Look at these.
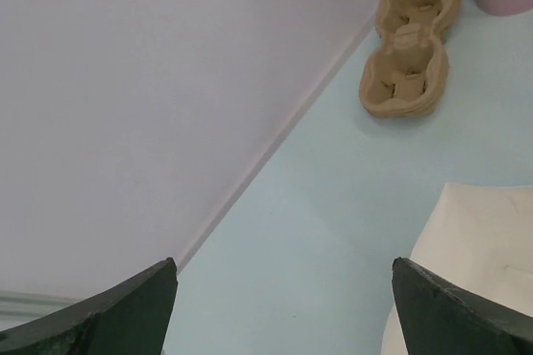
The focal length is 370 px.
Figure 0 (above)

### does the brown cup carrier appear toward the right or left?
right

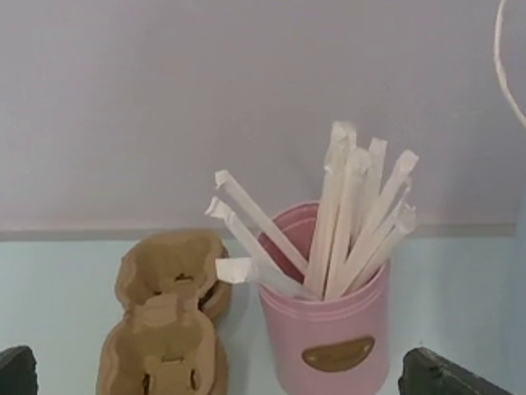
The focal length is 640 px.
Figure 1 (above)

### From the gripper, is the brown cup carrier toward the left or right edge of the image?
left

